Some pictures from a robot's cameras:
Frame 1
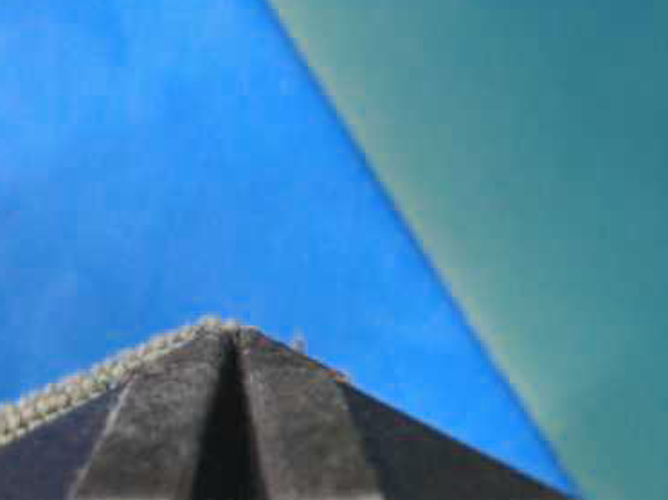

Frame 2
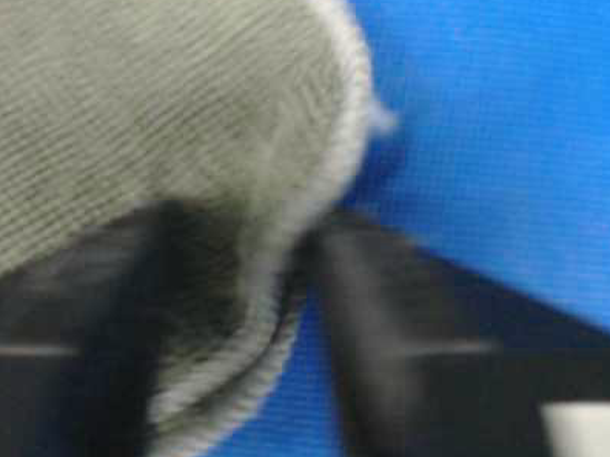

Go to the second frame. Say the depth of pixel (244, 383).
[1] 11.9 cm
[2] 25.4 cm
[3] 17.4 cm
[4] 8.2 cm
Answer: [3]
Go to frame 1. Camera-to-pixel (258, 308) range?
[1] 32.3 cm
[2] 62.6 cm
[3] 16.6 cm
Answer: [1]
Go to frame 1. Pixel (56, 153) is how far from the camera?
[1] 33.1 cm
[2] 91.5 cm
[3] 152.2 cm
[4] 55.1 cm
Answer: [1]
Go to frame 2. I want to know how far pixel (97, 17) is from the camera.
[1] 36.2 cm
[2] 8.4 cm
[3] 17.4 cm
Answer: [3]
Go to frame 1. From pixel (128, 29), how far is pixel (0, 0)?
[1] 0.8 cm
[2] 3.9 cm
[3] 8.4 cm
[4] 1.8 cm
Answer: [2]
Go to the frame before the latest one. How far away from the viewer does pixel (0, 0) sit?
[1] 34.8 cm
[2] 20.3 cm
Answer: [1]
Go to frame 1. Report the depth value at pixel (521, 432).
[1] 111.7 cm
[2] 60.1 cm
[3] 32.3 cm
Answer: [3]
